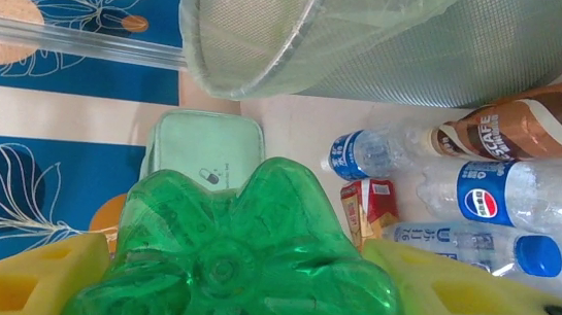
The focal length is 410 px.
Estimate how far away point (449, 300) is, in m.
0.069
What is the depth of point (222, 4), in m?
0.432
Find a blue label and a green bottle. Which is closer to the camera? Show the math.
Blue label: pixel (483, 180), depth ≈ 35.0 cm
Green bottle: pixel (246, 274), depth ≈ 7.3 cm
Compare the depths: 7.3 < 35.0
Closer: green bottle
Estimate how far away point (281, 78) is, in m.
0.265
